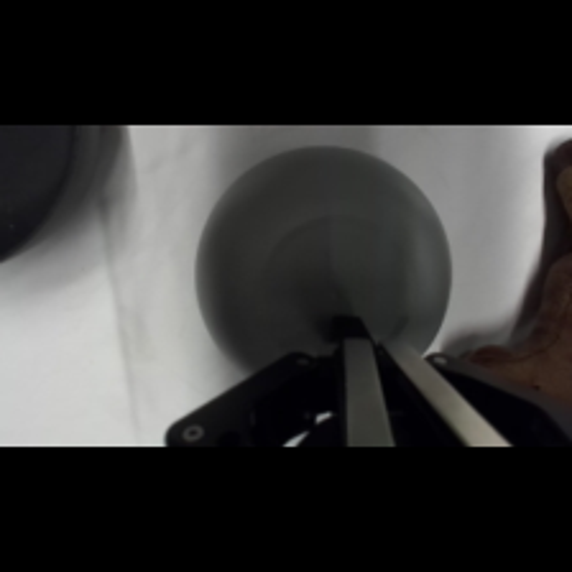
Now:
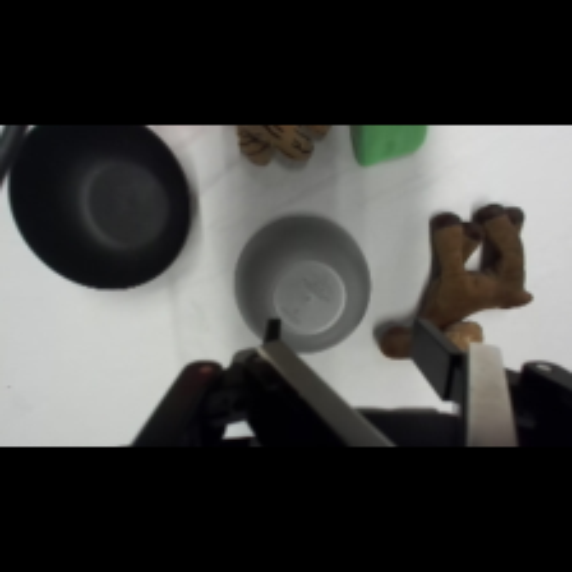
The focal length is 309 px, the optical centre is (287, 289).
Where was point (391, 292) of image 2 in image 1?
[475, 286]
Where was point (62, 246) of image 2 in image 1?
out of view
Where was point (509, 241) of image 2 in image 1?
out of view
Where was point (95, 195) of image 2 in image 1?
out of view
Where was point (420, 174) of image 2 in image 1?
out of view
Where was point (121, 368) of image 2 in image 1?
[1, 427]
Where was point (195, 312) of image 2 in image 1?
[129, 326]
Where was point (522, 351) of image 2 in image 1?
out of view
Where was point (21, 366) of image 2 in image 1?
out of view
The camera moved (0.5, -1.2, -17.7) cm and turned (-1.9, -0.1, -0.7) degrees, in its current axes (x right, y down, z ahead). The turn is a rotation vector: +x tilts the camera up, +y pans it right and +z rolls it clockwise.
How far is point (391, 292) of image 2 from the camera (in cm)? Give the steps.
In image 1: (475, 286)
Lens distortion: small
With the camera's turn undone = (475, 286) rotated by (1.9, 0.1, 0.7) degrees = (476, 278)
Parallax in x = 476 - 391 = 85 px
Pixels from centre = 476 - 287 = 189 px
Depth = (focal length * move right - pixels from centre * move ahead) / parallax = (309 * 0.5 - 189 * (-17.7)) / 85 = (154.5 - (-3345.3)) / 85 = 3499.8 / 85 = 41.2 cm
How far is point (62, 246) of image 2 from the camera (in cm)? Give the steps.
In image 1: out of view, so can't triangulate
Estimated depth: about 34.3 cm
